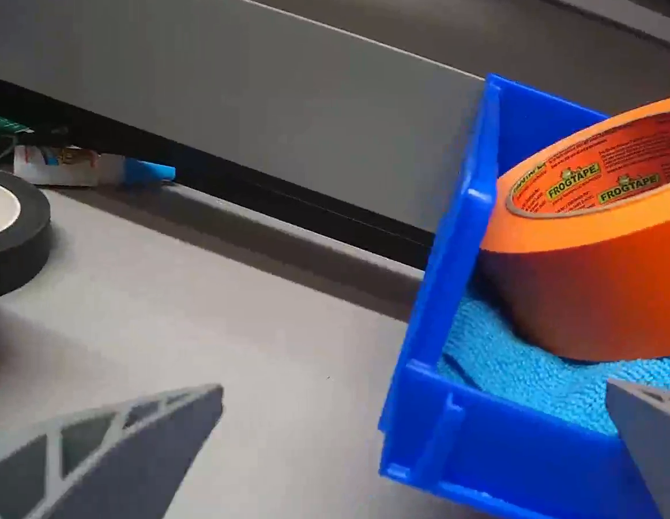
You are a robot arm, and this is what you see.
### Estimate, in the real 3D scene, the distance from the blue bin at x=483, y=481 to the blue cloth at x=516, y=367. Use cm.
4.3 cm

### how far away is the blue bin at x=483, y=481 from the camera in this shot
Use cm.
11.5 cm

### Can you measure the orange tape roll at x=668, y=231 to the point at x=253, y=353? Use cm.
22.0 cm

